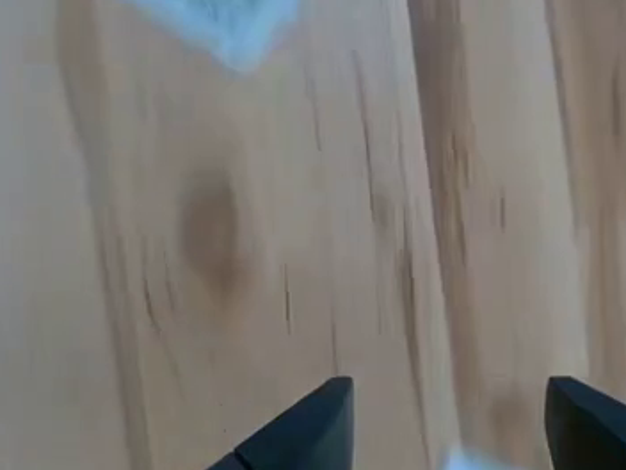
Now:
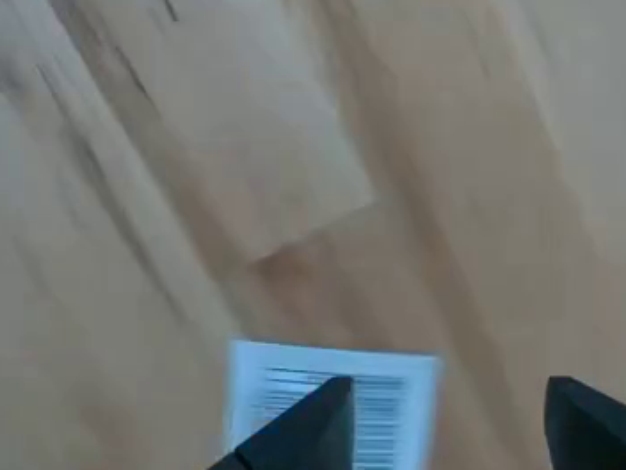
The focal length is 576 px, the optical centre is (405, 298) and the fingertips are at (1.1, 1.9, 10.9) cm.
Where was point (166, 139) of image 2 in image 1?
[464, 286]
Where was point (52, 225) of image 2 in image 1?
[362, 319]
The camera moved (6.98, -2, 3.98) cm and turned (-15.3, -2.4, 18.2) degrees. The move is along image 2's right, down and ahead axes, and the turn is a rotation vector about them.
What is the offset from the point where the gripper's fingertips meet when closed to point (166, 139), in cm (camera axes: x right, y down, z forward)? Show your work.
Same point in image 1: (464, 286)
Lens distortion: small
Corrected for the turn = (464, 286) rotated by (15.3, 2.4, -18.2) degrees = (459, 106)
Shift in x = 459 - 166 = 293 px
Pixels from centre = 459 - 405 = 54 px
Depth = (focal length * move right - pixels from centre * move ahead) / shift = (576 * 6.98 - 54 * 3.98) / 293 = (4020.48 - 214.92) / 293 = 3805.56 / 293 = 13.0 cm
Right of the camera = (x - centre x) * depth / focal length = (166 - 405) * 13.0 / 576 = -5.4 cm
Down from the camera = (y - centre y) * depth / focal length = (139 - 298) * 13.0 / 576 = -3.6 cm
From the fingertips = (right, down, depth) - fingertips = (-5.4, -3.6, 13.0) - (1.1, 1.9, 10.9) = (-6.5, -5.5, 2.1) cm
Between the fingers? no
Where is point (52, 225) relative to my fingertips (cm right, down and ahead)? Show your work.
Same point in image 1: (362, 319)
Lens distortion: small
Corrected for the turn = (362, 319) rotated by (15.3, 2.4, -18.2) degrees = (369, 175)
Shift in x = 369 - 52 = 317 px
Pixels from centre = 369 - 405 = -36 px
Depth = (focal length * move right - pixels from centre * move ahead) / shift = (576 * 6.98 - (-36) * 3.98) / 317 = (4020.48 - (-143.28)) / 317 = 4163.76 / 317 = 13.1 cm
Right of the camera = (x - centre x) * depth / focal length = (52 - 405) * 13.1 / 576 = -8.0 cm
Down from the camera = (y - centre y) * depth / focal length = (225 - 298) * 13.1 / 576 = -1.7 cm
From the fingertips = (right, down, depth) - fingertips = (-8.0, -1.7, 13.1) - (1.1, 1.9, 10.9) = (-9.1, -3.6, 2.2) cm
Between the fingers? no
